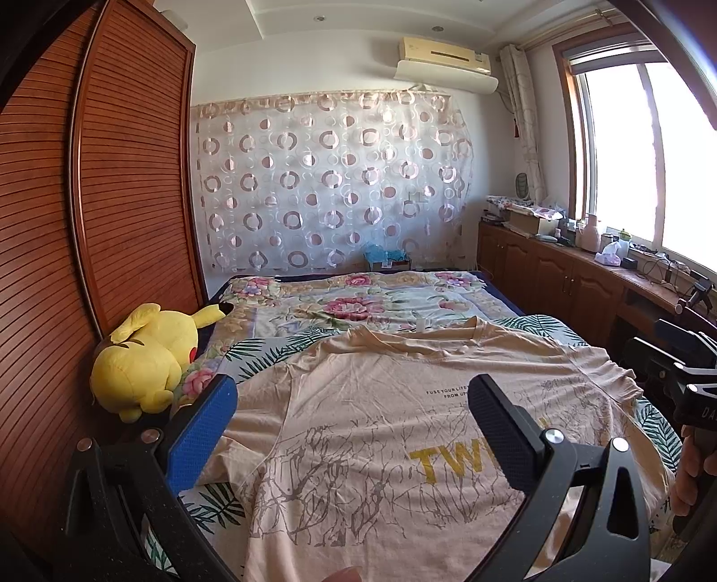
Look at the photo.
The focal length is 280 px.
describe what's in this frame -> A gripper's jaws are over a shirt spread out on a bed in a bedroom, with a plush toy by wooden doors on the left and a cluttered cabinet under a window on the right.
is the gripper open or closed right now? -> The gripper is open, with its two jaws spread wide apart.
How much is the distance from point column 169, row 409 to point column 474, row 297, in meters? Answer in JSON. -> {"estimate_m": 1.32}
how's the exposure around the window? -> Overexposed, blown out to white
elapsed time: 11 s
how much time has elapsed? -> 11 s
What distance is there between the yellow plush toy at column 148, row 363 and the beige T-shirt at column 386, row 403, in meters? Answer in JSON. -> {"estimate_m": 0.53}
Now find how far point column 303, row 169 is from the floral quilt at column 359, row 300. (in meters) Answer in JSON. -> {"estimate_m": 1.20}
